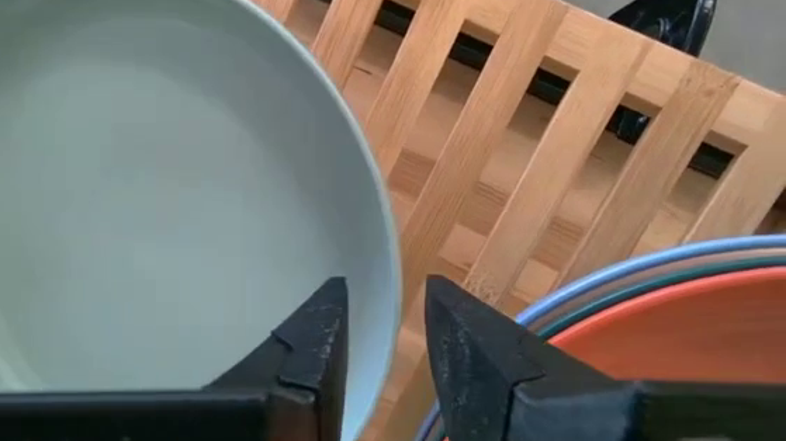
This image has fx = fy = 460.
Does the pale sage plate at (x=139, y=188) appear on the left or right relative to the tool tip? Looks like left.
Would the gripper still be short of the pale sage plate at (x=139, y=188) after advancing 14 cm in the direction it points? nope
